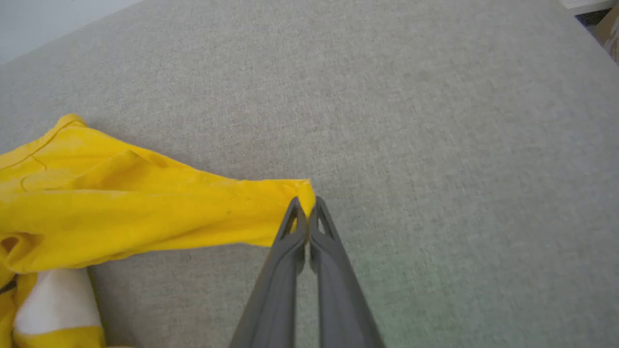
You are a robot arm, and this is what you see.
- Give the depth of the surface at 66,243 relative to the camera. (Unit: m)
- 0.12 m.
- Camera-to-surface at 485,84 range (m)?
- 0.14 m.
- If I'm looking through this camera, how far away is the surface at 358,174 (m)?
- 0.13 m.
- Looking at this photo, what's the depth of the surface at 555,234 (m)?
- 0.11 m.
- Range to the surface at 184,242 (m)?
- 0.13 m.
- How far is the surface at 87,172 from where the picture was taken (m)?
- 0.13 m.
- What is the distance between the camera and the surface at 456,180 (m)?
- 0.12 m.
